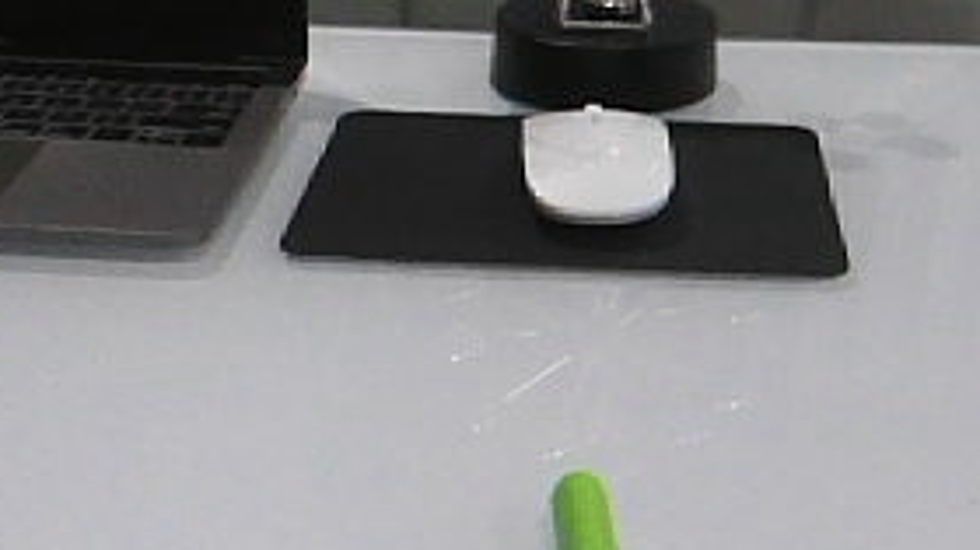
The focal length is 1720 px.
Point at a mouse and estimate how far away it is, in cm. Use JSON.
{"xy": [600, 162], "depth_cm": 65.6}
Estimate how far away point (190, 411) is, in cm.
52.6
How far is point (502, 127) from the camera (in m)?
0.752
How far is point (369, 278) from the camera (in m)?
0.613
